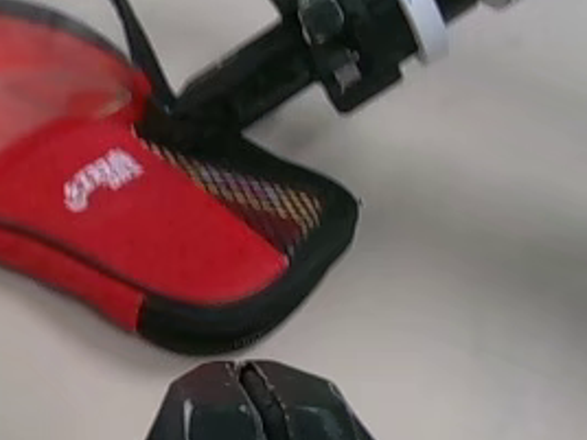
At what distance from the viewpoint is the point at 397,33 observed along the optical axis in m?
0.314

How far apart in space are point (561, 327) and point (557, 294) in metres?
0.016

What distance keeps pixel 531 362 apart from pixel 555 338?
17mm

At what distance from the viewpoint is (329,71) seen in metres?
0.326

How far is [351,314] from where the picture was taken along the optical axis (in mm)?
291

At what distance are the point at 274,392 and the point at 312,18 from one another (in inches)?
9.77

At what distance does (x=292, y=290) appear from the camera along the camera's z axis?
281 mm

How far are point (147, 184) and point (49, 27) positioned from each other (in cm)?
12.4

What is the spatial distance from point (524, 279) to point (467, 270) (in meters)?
0.021

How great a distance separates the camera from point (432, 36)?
311 mm

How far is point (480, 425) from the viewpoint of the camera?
0.264m

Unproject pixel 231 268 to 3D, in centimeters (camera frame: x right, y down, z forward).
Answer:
(-2.1, 1.6, 28.0)

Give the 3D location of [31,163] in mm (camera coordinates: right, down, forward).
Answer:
(-93, -21, 302)

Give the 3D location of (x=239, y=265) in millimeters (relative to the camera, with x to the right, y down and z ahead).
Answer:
(-18, 15, 282)

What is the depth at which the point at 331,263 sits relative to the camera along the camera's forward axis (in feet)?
0.989

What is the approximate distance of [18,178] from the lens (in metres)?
0.296

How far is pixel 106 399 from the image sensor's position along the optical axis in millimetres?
243
